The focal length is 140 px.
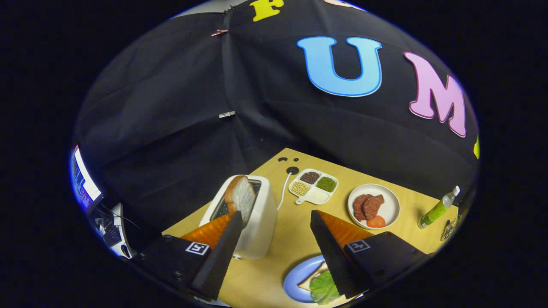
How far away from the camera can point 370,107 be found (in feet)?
1.333

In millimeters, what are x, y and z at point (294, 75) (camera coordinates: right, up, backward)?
(75, 431, -518)

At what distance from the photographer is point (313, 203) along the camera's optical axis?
43.4cm

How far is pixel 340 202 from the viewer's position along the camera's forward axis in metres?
0.421

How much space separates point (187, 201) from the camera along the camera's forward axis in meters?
0.775

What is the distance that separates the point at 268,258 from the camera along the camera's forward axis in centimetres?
28.4

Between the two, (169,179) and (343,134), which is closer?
(343,134)

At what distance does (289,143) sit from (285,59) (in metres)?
0.535

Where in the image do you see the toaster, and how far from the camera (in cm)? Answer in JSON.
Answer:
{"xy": [257, 222], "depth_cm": 23.7}

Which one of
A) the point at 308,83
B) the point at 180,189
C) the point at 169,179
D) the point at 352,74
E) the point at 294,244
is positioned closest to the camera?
the point at 294,244

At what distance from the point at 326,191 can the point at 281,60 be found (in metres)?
0.675

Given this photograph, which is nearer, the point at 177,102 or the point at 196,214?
the point at 196,214

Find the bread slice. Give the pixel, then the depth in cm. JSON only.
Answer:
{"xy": [241, 197], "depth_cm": 24.6}

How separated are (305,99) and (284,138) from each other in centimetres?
31.1

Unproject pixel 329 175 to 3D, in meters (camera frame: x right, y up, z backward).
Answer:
(0.201, -0.069, -0.519)

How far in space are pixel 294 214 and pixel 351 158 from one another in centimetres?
40.5

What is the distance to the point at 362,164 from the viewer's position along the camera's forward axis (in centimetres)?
56.7

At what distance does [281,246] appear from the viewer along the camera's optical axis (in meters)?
0.317

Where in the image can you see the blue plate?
[295,278]

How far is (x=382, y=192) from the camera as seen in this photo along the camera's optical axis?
40.1 centimetres
